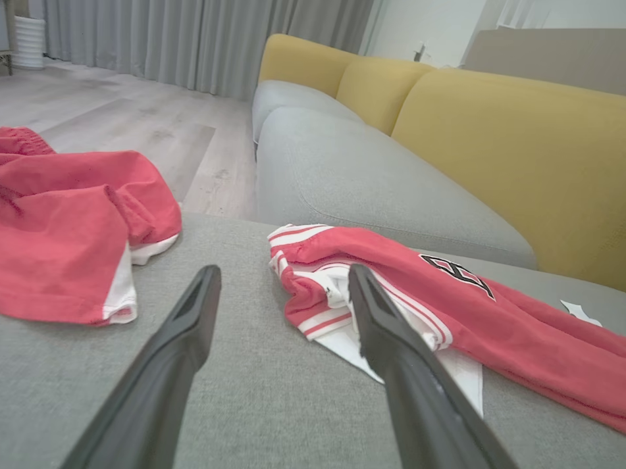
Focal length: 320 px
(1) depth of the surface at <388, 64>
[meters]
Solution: 1.87 m
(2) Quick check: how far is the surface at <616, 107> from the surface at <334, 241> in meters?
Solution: 0.81 m
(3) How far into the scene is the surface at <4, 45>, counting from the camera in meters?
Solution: 1.92 m
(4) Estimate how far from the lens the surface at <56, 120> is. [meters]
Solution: 1.53 m
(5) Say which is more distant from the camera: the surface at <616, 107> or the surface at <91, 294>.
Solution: the surface at <616, 107>
